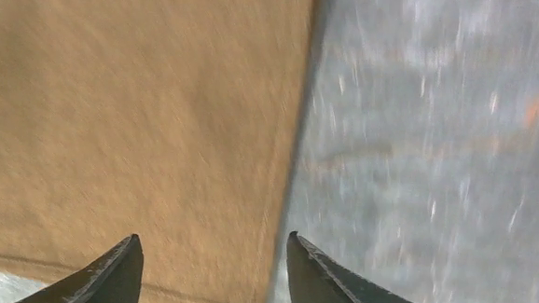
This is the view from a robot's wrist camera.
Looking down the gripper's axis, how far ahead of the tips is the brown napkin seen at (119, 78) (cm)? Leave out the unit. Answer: 13.1
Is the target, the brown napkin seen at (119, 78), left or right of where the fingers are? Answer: left
